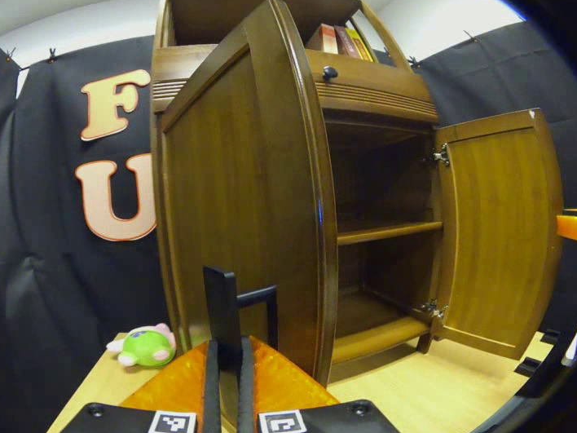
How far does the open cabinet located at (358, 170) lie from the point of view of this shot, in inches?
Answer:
approximately 31 in
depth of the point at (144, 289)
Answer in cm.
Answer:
approximately 80 cm
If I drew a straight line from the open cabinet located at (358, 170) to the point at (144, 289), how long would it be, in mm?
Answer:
approximately 858 mm
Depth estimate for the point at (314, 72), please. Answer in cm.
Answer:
approximately 38 cm
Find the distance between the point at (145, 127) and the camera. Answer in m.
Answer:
approximately 0.76 m
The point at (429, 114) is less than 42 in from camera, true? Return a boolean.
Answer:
true
